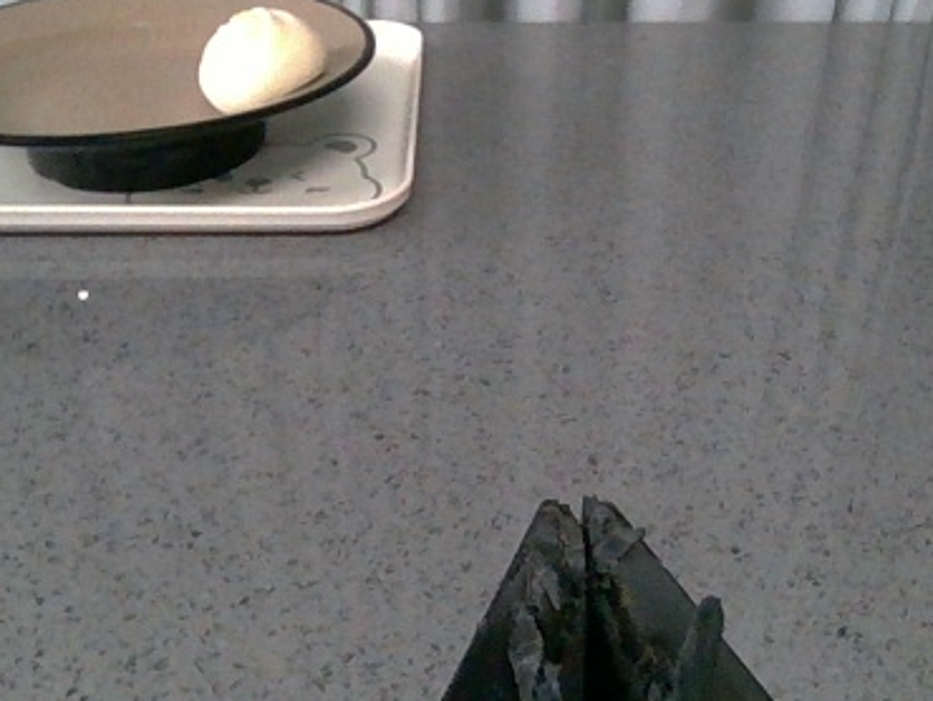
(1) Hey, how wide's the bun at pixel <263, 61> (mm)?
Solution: 58 millimeters
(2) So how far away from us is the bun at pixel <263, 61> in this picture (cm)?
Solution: 45.1 centimeters
